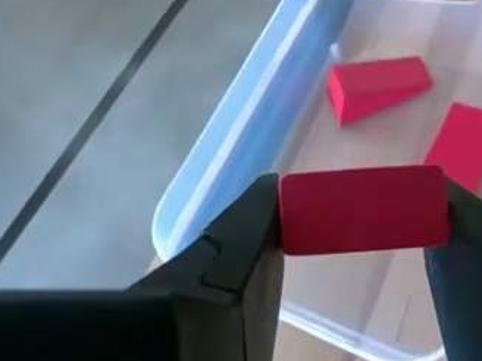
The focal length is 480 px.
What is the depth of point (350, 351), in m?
0.226
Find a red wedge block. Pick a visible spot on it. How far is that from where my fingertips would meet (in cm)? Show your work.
Where the fingertips would meet: at (354, 200), depth ≈ 11.0 cm
Red wedge block: at (371, 85), depth ≈ 29.4 cm
Forward = object depth - fingertip depth = 29.4 - 11.0 = 18.4 cm
Right of the fingertips ≈ 2.7 cm
Down from the fingertips ≈ -3.8 cm
Total distance = √(forward² + right² + down²) = √(18.4² + 2.7² + (-3.8)²) = 19.0 cm
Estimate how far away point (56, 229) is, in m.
1.519
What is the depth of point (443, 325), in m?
0.088
